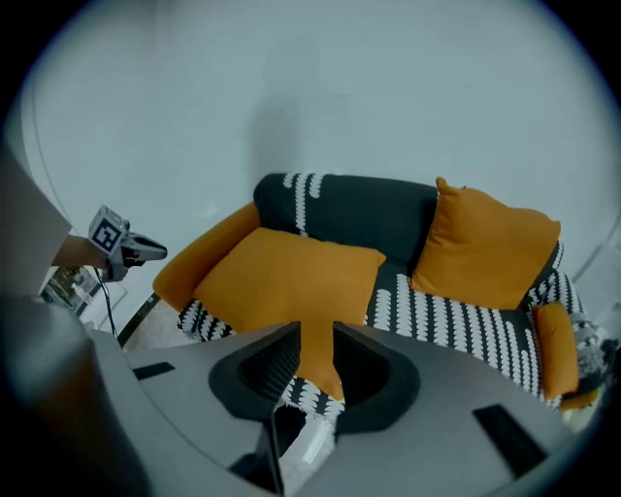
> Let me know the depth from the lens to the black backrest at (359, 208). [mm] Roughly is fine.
495 mm
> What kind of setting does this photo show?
Indoors, in a room with a sofa
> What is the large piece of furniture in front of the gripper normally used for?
Sitting or lounging
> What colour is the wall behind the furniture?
The wall is a pale grey-white.
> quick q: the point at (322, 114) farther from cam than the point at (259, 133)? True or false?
false
